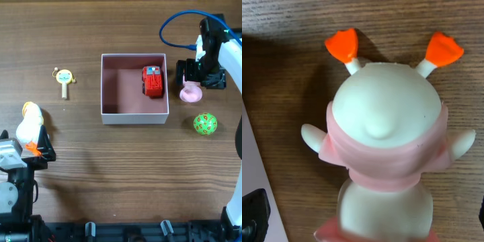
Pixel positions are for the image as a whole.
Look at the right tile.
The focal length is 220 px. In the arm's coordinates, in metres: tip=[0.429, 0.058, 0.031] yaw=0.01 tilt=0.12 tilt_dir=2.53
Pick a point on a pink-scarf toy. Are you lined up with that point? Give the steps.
Pink-scarf toy: pixel (384, 134)
Where the gripper would land: (379, 194)
Offset right in the image: about 0.002 m
Offset up in the image: about 0.035 m
Image right, in the arm's axes = (cos(yaw), sin(yaw)) = (cos(0.01), sin(0.01)) = (1.000, 0.010)
Image up, in the arm's axes = (-sin(yaw), cos(yaw)) = (-0.010, 1.000)
Move = offset right * image right + offset up * image up = 0.002 * (1.000, 0.010) + 0.035 * (-0.010, 1.000) = (0.002, 0.035) m
Goal = tip + move = (0.429, 0.058) + (0.002, 0.035) = (0.431, 0.093) m
Length of the move = sqrt(0.002^2 + 0.035^2) = 0.035 m
Lined up (within 0.02 m)? 0.035 >= 0.02, so no
